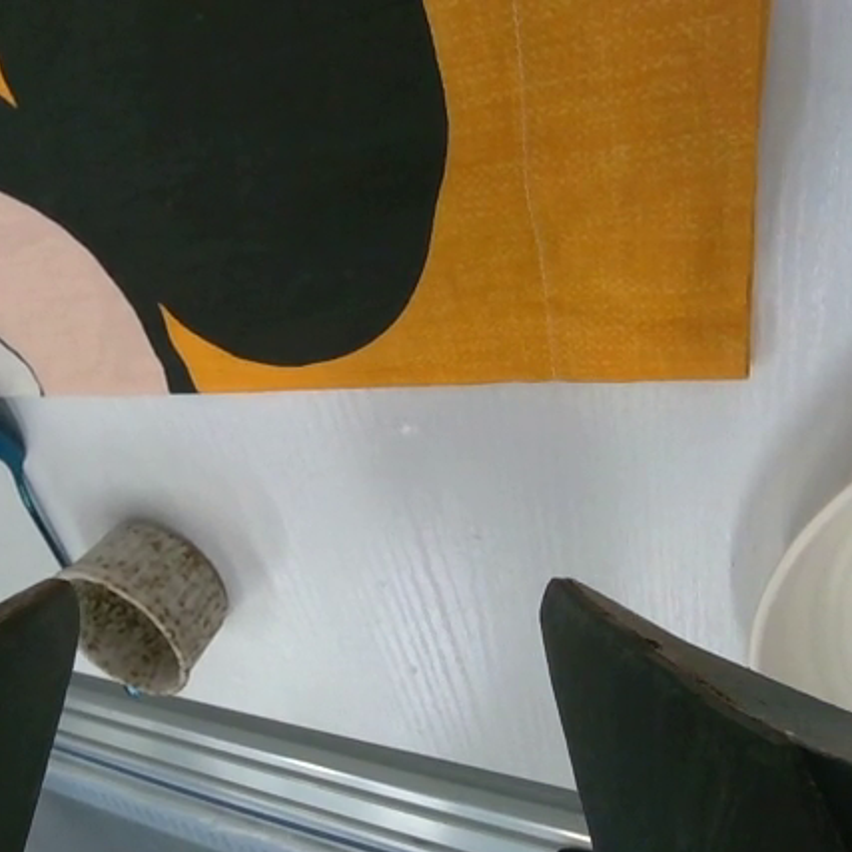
> Someone directly behind the camera, looking where it looks, wants to face the speckled cup. Should they turn right or left?
Left.
> Between the speckled cup and the image centre, which has the larger pixel x-coordinate, the object or the centre?
The centre.
